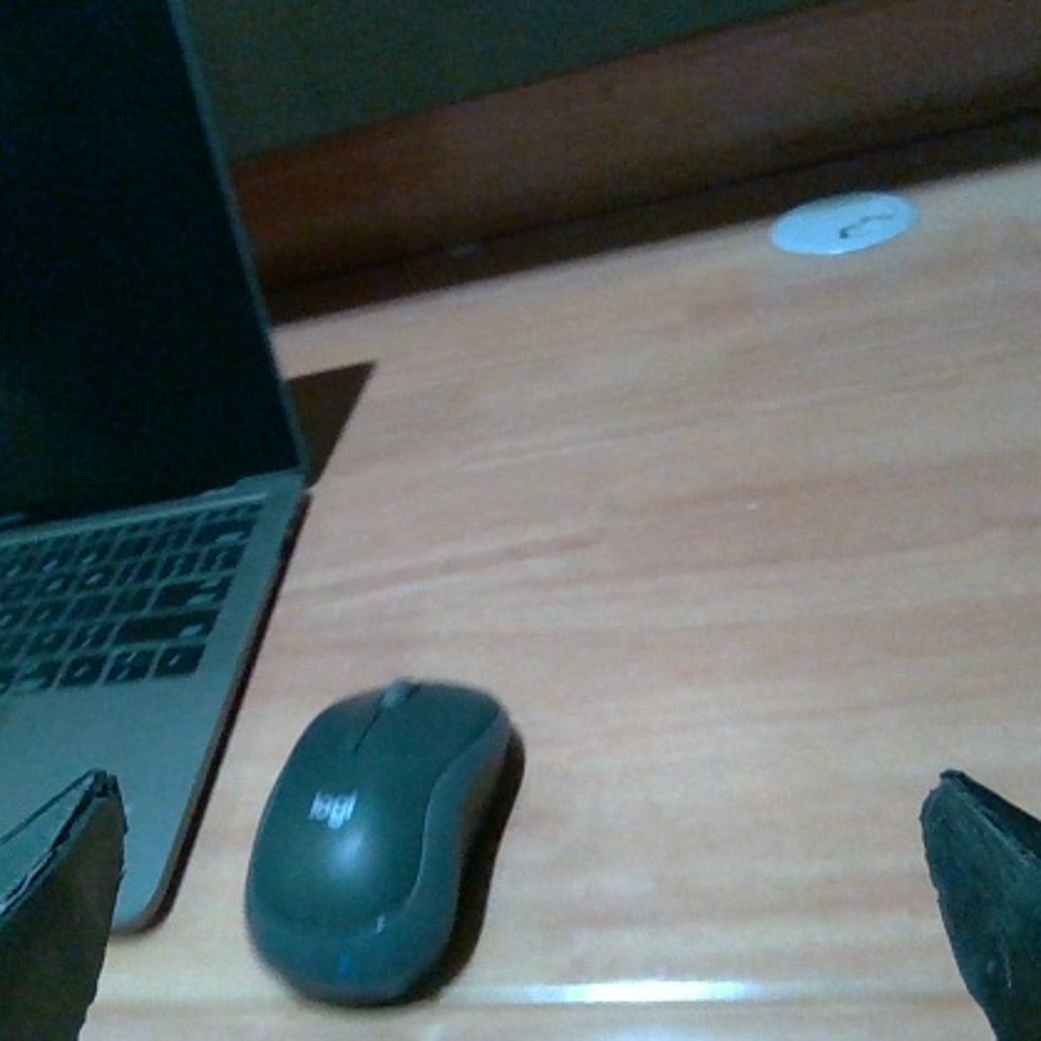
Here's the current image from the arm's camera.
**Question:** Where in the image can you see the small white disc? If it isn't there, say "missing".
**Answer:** (843, 224)

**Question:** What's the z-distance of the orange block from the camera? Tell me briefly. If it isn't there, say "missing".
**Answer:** missing

